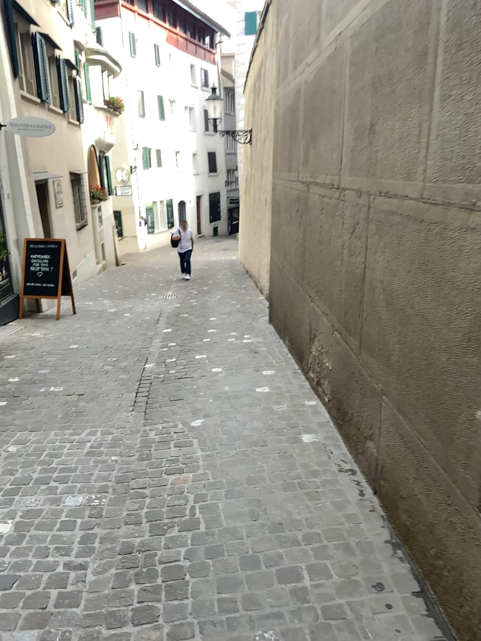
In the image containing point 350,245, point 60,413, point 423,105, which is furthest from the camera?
point 60,413

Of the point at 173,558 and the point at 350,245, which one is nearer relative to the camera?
the point at 173,558

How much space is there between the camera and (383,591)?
2018mm

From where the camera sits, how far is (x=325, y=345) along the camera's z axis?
3.77 metres

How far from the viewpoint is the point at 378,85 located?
2.51m

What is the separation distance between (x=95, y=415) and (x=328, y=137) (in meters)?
2.54

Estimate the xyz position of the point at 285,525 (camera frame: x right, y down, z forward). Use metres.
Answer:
(0.21, 0.98, 2.46)

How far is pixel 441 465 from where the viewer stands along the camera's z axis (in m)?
1.86

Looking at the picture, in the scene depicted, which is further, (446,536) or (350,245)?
(350,245)

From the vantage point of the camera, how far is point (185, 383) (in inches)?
181

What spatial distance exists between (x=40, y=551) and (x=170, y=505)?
0.63 meters

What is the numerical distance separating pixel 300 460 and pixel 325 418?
26.5 inches

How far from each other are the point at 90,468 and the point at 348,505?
148 cm

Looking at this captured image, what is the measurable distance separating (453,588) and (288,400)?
237 cm

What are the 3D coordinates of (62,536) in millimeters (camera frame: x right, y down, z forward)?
(-816, 1026, 2463)

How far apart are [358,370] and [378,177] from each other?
105 cm

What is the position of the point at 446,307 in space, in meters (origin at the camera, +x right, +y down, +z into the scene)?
(0.71, -0.02, 1.82)

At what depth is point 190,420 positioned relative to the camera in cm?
376

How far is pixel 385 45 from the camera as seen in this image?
240 cm

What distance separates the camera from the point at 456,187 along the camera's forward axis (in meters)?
1.73

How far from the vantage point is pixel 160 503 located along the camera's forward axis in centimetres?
271

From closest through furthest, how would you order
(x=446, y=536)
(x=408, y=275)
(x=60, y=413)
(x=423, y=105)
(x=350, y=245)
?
(x=446, y=536), (x=423, y=105), (x=408, y=275), (x=350, y=245), (x=60, y=413)
